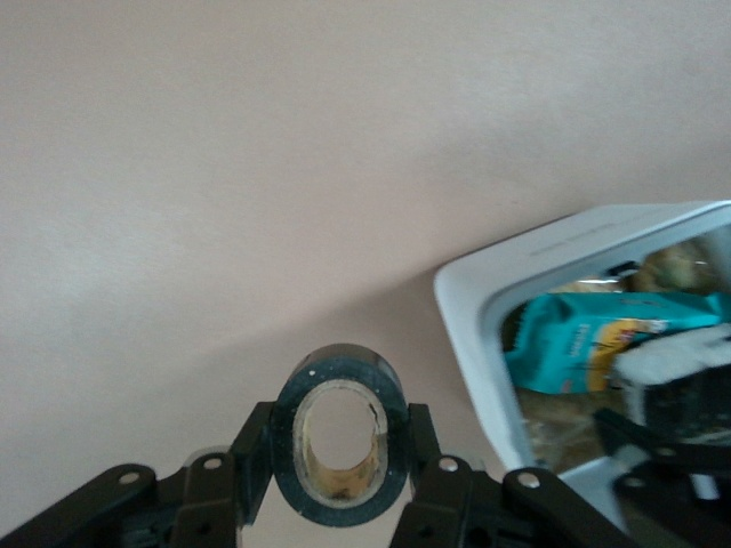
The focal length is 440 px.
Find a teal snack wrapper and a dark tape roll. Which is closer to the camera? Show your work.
Teal snack wrapper: at (572, 333), depth ≈ 21.1 cm
Dark tape roll: at (331, 497), depth ≈ 14.0 cm
Compare the depths: 14.0 < 21.1
Closer to the camera: dark tape roll
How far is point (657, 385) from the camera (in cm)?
19.6
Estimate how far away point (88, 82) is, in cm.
27.8
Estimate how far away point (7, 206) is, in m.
0.288
